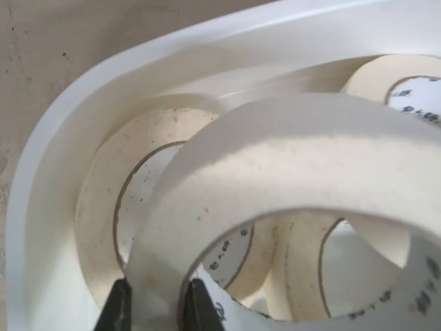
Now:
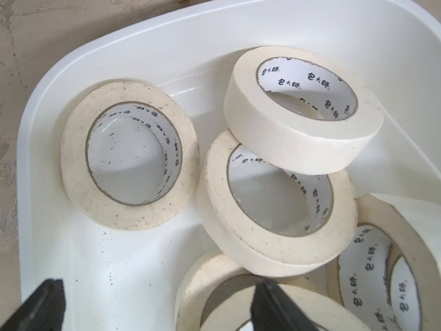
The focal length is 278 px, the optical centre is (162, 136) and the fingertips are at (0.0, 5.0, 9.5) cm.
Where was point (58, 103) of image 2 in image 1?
[75, 139]
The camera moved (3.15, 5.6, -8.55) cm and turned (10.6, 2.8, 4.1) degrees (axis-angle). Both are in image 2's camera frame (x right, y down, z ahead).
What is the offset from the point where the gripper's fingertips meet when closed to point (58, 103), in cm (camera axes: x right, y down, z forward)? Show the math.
Same point in image 1: (75, 139)
Lens distortion: small
With the camera's turn undone = (75, 139) rotated by (-10.6, -2.8, -4.1) degrees = (60, 199)
Parallax in y = 199 − 103 = 96 px
Pixels from centre = 199 − 136 = 63 px
Depth = (focal length × move down − pixels from centre × move ahead) / parallax = (278 × 5.6 − 63 × (-8.55)) / 96 = (1556.8 − (-538.65)) / 96 = 2095.45 / 96 = 21.8 cm
Right of the camera = (x − centre x) × depth / focal length = (58 − 162) × 21.8 / 278 = -8.2 cm
Down from the camera = (y − centre y) × depth / focal length = (103 − 136) × 21.8 / 278 = -2.6 cm
Offset = (right, down, depth) − fingertips = (-8.2, -2.6, 21.8) − (0.0, 5.0, 9.5) = (-8.2, -7.6, 12.3) cm
Between the fingers? no
